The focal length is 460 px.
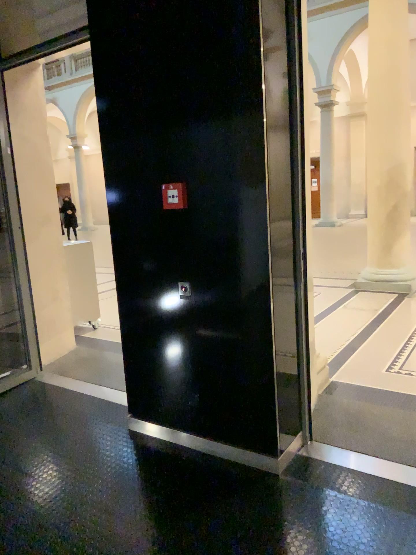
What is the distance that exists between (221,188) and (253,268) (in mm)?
431

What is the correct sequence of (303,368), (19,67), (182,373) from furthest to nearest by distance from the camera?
(19,67)
(303,368)
(182,373)

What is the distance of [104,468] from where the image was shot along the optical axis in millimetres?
2584

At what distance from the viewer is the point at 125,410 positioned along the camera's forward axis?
10.3 feet

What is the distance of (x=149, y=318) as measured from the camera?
2.73 meters

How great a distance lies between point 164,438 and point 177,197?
1433 millimetres

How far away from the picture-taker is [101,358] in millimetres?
4328

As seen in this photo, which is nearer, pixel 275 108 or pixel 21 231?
pixel 275 108

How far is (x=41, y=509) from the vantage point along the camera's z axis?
232cm

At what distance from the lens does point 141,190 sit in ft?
8.46

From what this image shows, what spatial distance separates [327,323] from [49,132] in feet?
10.9

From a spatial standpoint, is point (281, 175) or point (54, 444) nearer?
point (281, 175)

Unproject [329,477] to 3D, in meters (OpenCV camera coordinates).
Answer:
(0.62, 1.04, 2.35)

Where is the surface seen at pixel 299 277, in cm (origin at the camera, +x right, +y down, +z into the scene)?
(55, 4, 276)

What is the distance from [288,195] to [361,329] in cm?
263

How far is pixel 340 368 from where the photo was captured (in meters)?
3.70

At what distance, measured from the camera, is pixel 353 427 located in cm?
280

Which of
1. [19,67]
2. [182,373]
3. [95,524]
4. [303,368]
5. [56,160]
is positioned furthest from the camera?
[56,160]

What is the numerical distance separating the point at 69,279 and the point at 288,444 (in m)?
3.19

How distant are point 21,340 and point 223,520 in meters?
2.51

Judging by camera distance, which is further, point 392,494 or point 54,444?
point 54,444

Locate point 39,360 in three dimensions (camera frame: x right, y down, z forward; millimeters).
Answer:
(-1507, 793, 4148)

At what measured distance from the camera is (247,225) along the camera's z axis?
2256mm
